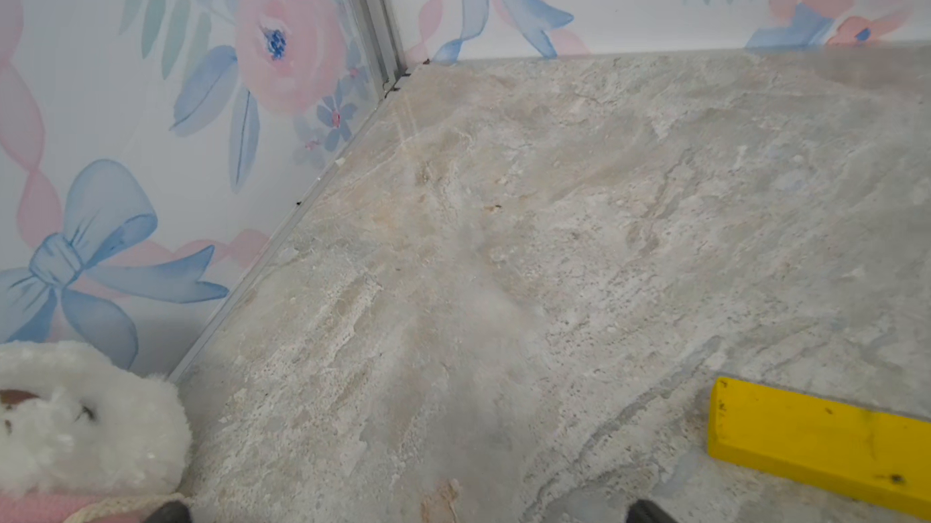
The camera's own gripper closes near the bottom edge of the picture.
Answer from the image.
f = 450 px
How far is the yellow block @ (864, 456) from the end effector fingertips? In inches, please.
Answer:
About 6.9 inches
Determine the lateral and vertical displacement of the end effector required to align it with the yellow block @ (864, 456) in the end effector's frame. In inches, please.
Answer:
Right by 6.4 inches, down by 1.7 inches
